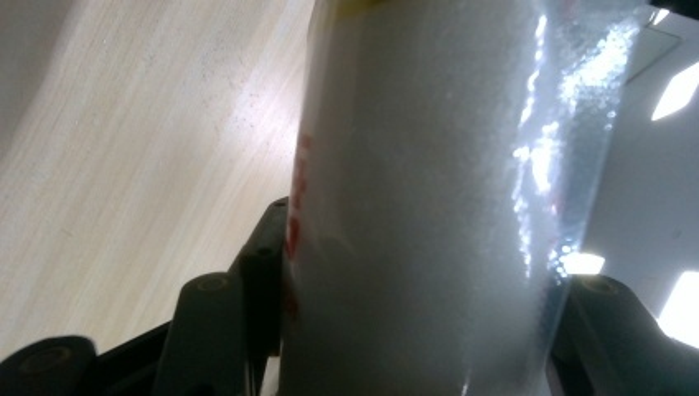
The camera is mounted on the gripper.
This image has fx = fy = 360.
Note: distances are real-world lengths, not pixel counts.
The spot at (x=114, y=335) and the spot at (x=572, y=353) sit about 28.0cm from each other.
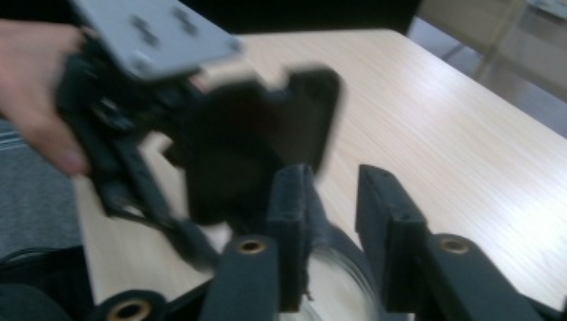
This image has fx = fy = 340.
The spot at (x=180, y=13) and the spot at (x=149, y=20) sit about 1.5cm from each other.
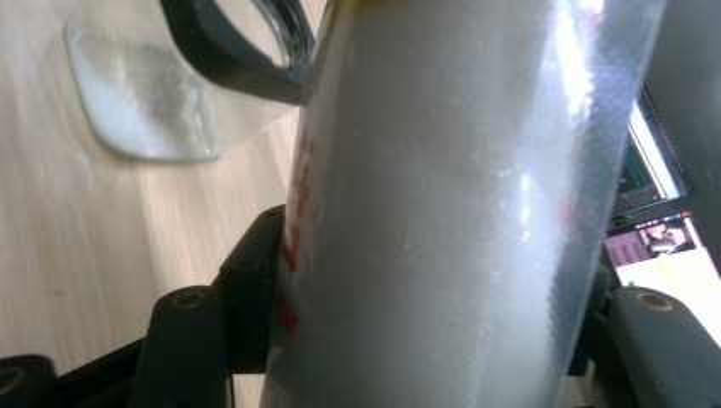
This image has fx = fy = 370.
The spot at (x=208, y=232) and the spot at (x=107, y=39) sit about 10.6cm from each other.
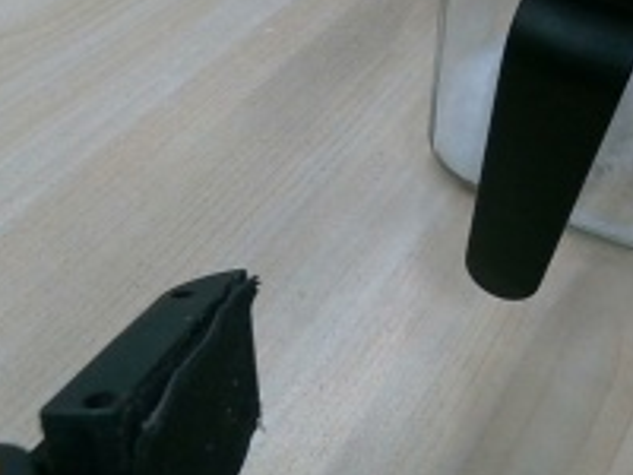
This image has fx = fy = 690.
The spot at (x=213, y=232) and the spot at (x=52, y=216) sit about 3.7cm from each other.
